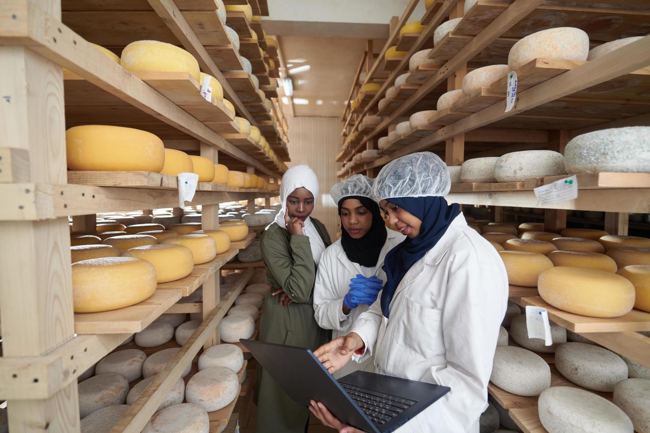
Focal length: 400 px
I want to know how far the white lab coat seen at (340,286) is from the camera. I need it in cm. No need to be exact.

160

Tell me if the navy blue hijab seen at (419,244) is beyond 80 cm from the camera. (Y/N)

Y

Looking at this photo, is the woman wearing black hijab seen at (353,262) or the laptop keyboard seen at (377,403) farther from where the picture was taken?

woman wearing black hijab

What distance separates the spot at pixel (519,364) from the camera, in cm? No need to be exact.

122

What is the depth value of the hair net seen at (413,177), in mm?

1169

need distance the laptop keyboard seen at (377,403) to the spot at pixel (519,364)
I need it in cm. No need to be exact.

51

